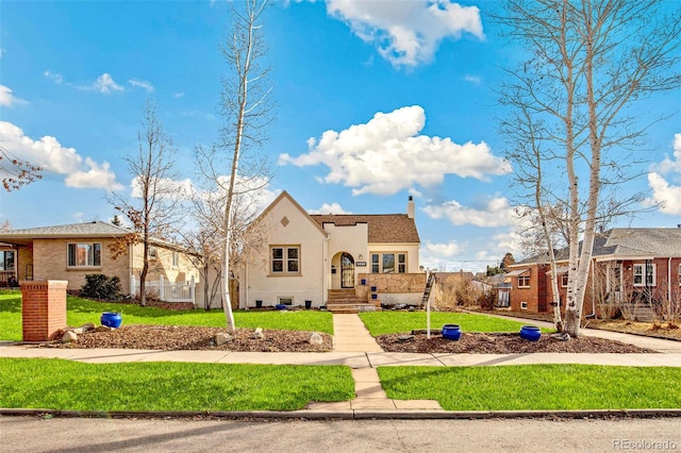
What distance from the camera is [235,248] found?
22.7 m

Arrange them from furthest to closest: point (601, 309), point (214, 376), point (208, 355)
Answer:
1. point (601, 309)
2. point (208, 355)
3. point (214, 376)

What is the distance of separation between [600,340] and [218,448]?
11106 mm

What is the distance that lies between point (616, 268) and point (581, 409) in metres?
19.9

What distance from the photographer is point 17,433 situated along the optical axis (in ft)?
18.3

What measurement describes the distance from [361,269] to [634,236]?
51.5 ft

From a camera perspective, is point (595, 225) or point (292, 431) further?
point (595, 225)

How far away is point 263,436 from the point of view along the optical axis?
5562 mm

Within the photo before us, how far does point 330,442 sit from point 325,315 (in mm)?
14233

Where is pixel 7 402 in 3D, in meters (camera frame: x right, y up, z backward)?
(-4.74, -2.51, -6.53)

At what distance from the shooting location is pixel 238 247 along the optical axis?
23.3 metres

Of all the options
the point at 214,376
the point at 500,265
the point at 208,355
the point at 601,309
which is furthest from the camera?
the point at 500,265

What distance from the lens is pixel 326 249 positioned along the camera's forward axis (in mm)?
24891

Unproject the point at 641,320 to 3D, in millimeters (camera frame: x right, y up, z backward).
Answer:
(13984, -4381, -21297)

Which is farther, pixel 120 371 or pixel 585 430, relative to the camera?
pixel 120 371

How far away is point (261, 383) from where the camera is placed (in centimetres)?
759

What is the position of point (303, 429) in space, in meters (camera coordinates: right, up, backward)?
(-0.47, -2.59, -5.84)

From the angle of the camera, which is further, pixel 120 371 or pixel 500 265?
pixel 500 265

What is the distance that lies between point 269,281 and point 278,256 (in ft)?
4.63

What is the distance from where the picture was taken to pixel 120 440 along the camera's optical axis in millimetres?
5363

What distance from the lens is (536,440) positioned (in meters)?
5.52

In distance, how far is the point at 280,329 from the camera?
13914 mm

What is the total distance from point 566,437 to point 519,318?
62.8 ft
